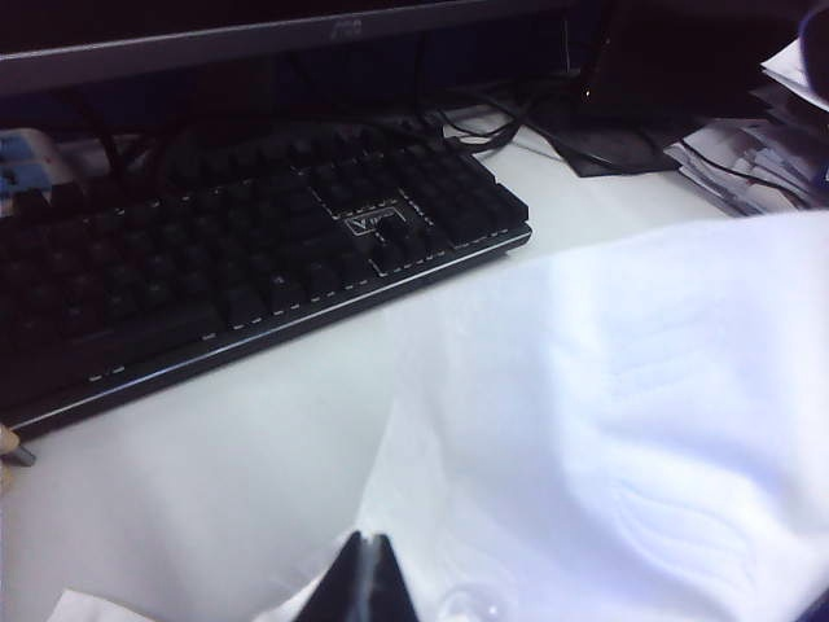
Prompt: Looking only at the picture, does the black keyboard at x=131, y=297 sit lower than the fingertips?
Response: No.

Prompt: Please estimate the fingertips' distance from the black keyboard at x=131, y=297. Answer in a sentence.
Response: The Euclidean distance from the gripper fingertips to the black keyboard is 22.5 cm.

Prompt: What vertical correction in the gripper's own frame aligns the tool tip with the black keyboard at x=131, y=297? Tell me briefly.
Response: It's 4.8 cm down in the gripper's frame.

